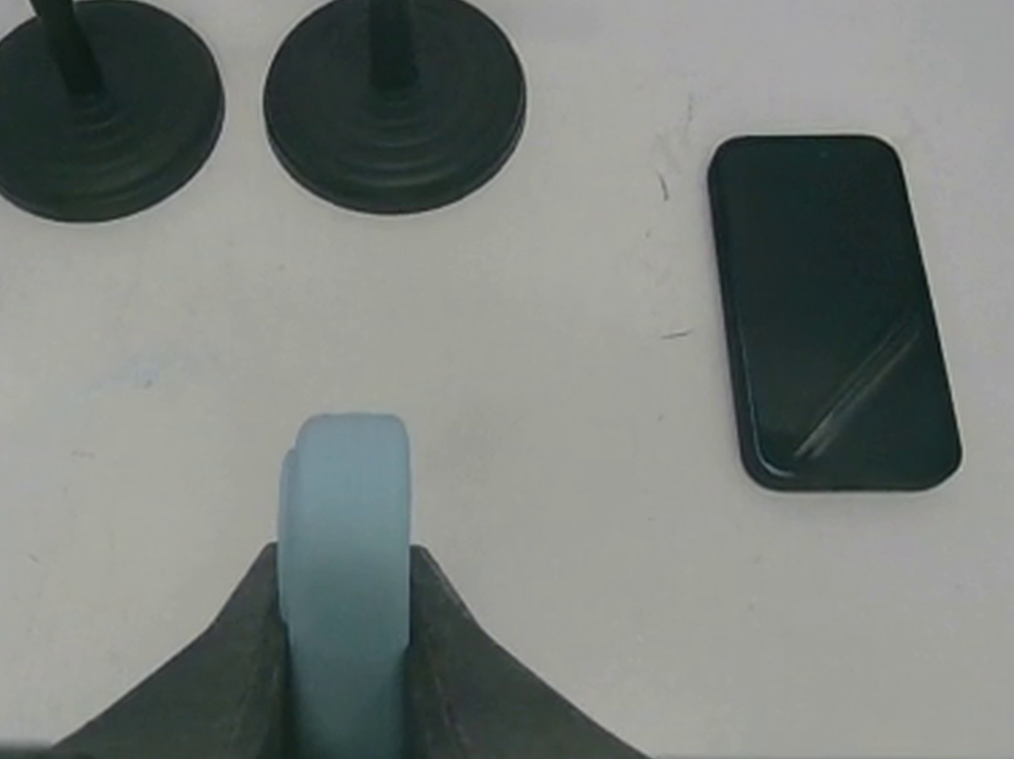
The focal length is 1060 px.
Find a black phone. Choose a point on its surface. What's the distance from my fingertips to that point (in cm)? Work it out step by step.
Where the fingertips would meet: at (348, 567), depth ≈ 14.9 cm
Black phone: at (830, 307), depth ≈ 40.3 cm
Ahead = object depth - fingertip depth = 40.3 - 14.9 = 25.4 cm
Right of the fingertips ≈ 18.2 cm
Down from the fingertips ≈ -6.9 cm
Total distance = √(ahead² + right² + down²) = √(25.4² + 18.2² + (-6.9)²) = 32.0 cm
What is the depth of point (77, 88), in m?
0.449
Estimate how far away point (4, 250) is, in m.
0.446
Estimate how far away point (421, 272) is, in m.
0.430
